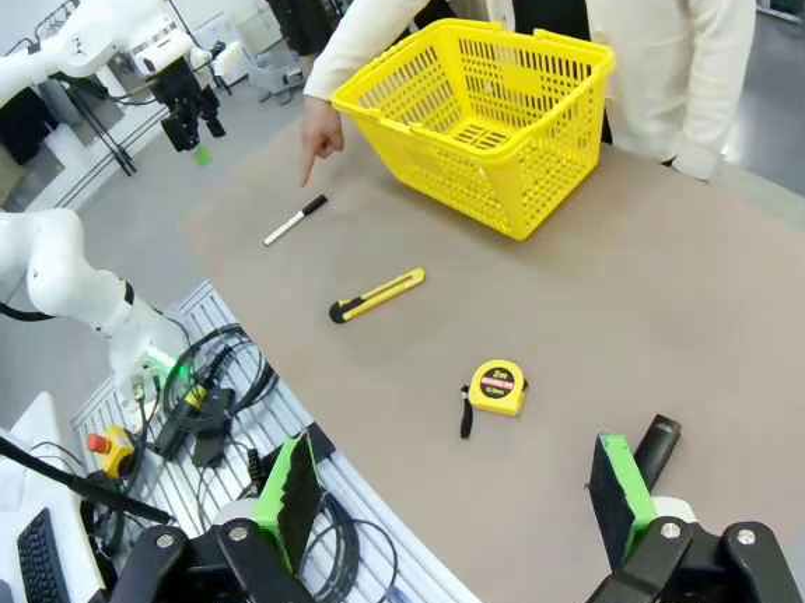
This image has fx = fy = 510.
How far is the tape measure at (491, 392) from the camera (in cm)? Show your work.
True size ≈ 7.4 cm
Opposite edges: (465, 405), (524, 377)
Apparent size = √((524 − 465)² + (405 − 377)²) = 65 px
Distance from the camera = focal length × true size ÷ apparent size = 510 × 7.4 ÷ 65 = 58.1 cm
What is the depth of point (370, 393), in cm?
61.2
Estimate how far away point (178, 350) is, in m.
0.931
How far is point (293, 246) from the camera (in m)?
0.826
